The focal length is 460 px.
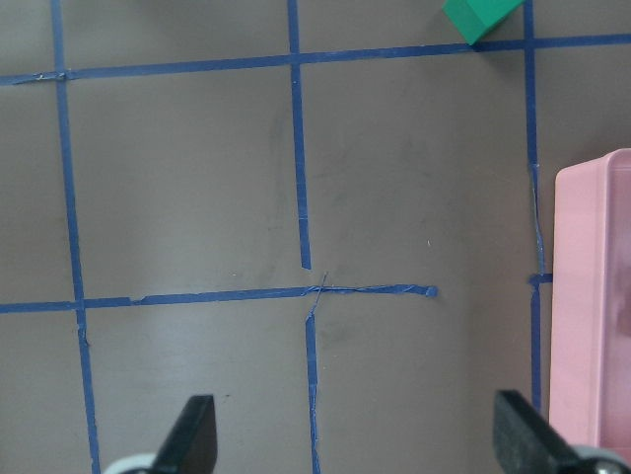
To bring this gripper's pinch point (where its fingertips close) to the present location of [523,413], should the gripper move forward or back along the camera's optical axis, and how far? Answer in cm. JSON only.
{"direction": "back", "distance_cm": 3.2}

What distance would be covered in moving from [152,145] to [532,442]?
1.457ft

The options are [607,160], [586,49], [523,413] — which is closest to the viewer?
[523,413]

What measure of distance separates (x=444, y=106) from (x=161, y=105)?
11.33 inches

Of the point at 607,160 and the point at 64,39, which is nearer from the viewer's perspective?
the point at 607,160

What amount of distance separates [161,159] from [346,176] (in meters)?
0.192

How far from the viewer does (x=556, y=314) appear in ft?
1.522

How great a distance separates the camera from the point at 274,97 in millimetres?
465

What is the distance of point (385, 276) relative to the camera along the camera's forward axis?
0.478m

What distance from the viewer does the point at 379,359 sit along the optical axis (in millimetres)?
485

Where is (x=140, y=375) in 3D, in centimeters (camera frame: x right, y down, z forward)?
(-19.0, 14.7, 49.1)

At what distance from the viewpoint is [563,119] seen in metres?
0.462

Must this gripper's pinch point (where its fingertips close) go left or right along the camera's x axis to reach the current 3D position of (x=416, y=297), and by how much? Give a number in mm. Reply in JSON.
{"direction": "right", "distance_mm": 92}

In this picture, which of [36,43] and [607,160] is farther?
[36,43]

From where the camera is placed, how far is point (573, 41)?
0.456 meters

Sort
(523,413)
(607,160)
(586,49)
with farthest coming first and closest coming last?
(586,49) > (607,160) > (523,413)

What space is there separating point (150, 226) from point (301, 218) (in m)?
0.158

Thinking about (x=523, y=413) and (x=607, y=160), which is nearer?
(x=523, y=413)

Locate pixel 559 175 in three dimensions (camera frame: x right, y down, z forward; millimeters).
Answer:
(243, -63, 458)

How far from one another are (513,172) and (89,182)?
437mm

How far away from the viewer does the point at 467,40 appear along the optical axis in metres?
0.453

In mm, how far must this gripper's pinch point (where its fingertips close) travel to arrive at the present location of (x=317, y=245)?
321

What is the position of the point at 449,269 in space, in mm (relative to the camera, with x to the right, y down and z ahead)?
(137, 32, 476)

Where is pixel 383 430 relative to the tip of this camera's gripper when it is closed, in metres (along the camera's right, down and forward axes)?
(0.059, 0.148, 0.331)

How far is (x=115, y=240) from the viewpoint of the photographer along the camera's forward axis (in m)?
0.480

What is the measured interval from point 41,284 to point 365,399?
0.365 meters

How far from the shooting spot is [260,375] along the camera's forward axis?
0.489 m
